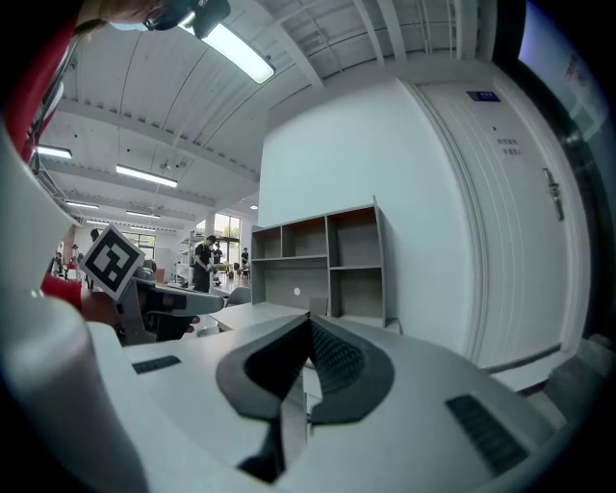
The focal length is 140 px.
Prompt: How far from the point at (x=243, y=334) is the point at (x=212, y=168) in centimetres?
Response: I'd say 329.0 cm.

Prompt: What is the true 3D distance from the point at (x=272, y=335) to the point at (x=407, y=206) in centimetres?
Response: approx 81.7 cm

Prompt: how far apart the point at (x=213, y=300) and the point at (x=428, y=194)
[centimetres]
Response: roughly 90.9 cm

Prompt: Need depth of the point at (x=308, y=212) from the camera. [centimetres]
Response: I'd say 94.7 cm.

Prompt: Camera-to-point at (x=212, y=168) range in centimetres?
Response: It's roughly 231.6 cm from the lens.

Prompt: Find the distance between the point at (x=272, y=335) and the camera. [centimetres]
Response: Its depth is about 7.4 cm.

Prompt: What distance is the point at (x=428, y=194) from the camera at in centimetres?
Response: Roughly 59.3 cm.

